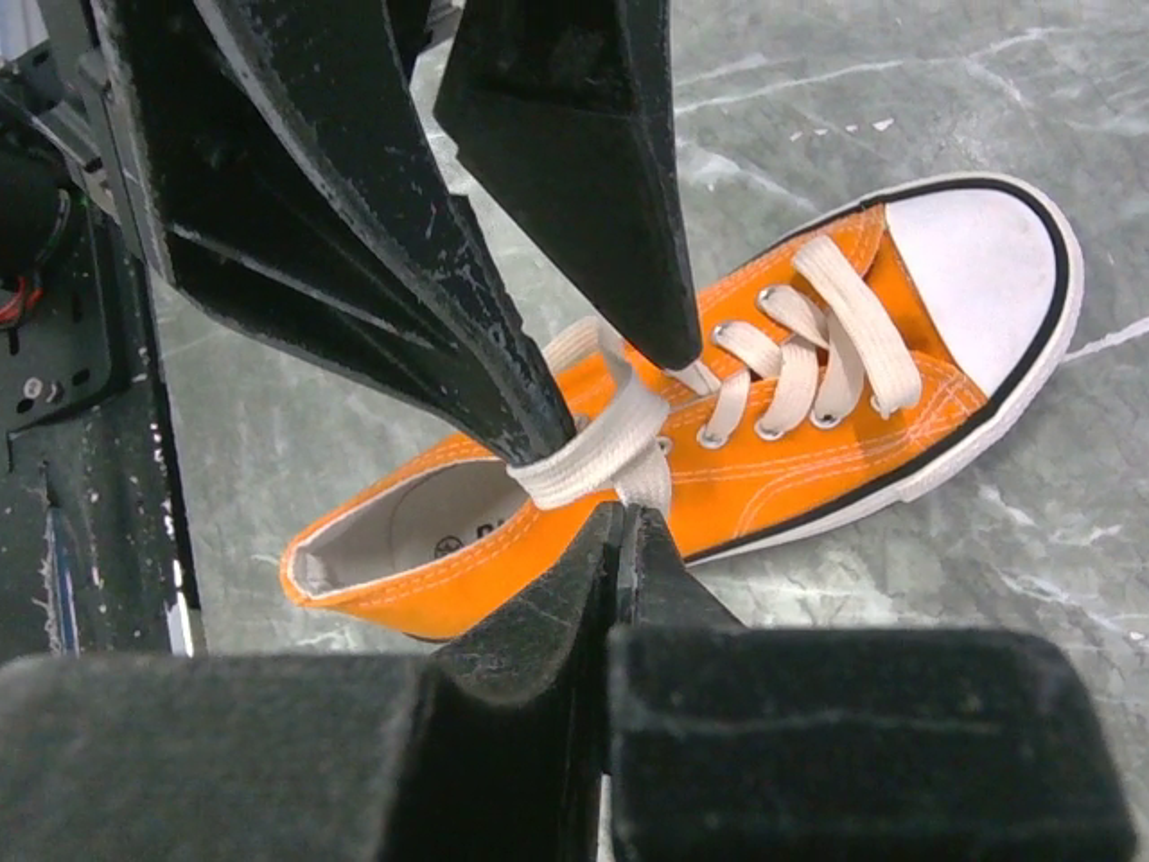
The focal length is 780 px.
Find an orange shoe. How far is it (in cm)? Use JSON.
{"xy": [891, 327], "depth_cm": 20.2}
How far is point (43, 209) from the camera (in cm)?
35.6
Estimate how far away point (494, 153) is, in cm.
15.6
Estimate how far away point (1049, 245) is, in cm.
21.1
